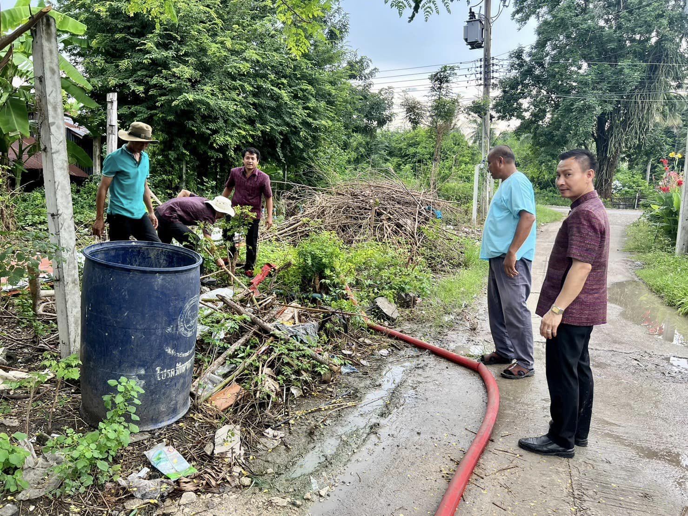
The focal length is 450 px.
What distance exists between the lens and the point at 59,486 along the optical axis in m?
2.29

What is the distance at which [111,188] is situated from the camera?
4430 mm

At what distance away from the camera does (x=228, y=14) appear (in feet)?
46.3

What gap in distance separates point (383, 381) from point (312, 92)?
46.7 ft

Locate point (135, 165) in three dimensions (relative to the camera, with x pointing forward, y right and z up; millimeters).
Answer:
(4422, -2052, 912)

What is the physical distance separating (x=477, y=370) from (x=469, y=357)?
1.68 feet

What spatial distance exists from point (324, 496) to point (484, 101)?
16.7m

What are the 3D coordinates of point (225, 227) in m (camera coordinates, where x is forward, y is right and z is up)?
(5.28, -1.39, 0.36)

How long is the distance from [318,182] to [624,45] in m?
23.4

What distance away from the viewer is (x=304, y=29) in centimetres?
443

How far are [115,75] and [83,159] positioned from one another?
8.15m

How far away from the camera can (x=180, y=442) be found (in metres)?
2.77

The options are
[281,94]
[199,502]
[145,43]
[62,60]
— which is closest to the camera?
[199,502]

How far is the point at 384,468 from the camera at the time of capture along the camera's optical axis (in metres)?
2.74

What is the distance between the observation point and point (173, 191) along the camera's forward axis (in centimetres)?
1268

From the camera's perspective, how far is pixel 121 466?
2.47 meters

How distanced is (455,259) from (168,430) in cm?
688

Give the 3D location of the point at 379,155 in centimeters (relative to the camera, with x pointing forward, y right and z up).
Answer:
(2527, 202, 578)

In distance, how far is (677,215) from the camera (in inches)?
401

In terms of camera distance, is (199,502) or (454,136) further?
(454,136)

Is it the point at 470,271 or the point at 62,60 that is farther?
the point at 470,271

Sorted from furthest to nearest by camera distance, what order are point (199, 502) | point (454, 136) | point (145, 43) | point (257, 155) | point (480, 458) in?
point (454, 136), point (145, 43), point (257, 155), point (480, 458), point (199, 502)
